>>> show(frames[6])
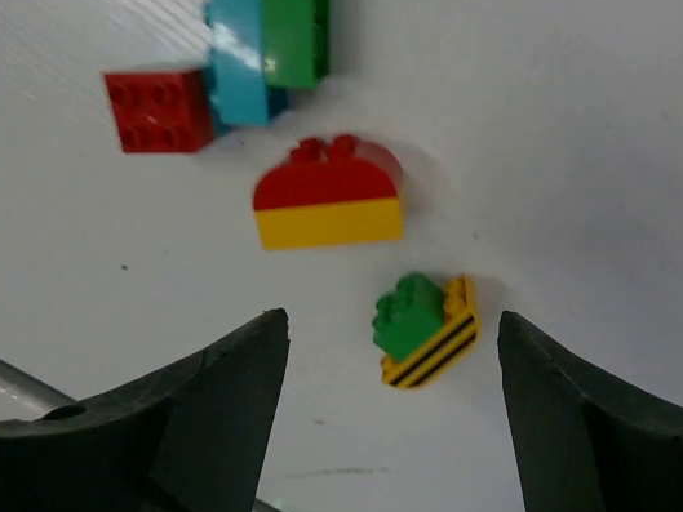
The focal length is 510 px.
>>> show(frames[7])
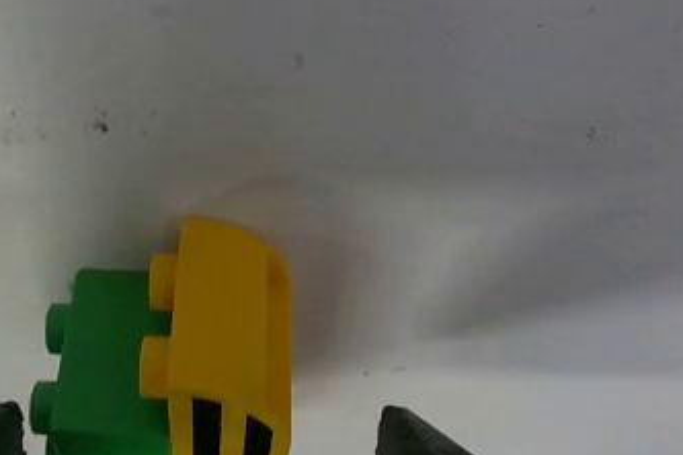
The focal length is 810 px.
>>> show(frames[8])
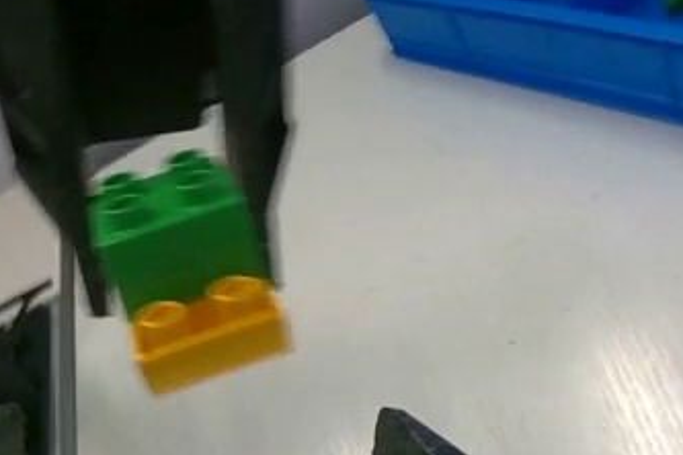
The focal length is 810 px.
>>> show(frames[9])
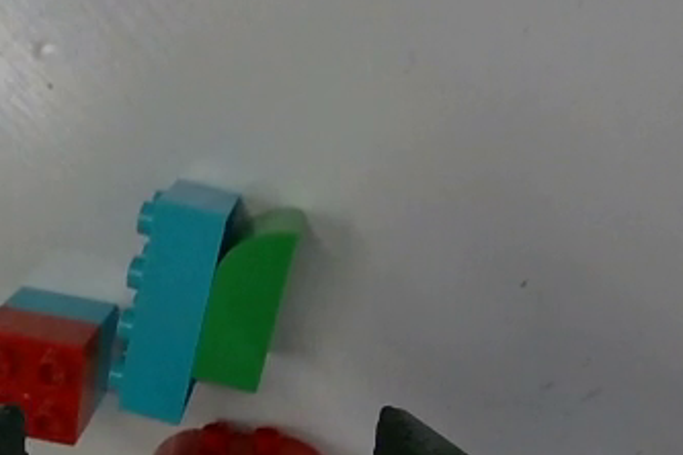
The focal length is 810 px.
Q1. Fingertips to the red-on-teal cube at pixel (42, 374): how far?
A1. 8.8 cm

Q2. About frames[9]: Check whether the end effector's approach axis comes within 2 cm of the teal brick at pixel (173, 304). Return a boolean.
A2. False

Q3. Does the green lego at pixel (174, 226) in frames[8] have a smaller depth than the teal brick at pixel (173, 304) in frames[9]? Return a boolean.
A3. True

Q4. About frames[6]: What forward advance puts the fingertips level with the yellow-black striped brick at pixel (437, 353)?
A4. 4.0 cm

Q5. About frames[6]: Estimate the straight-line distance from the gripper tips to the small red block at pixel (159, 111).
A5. 12.9 cm

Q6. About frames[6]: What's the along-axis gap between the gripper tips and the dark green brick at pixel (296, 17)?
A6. 10.1 cm

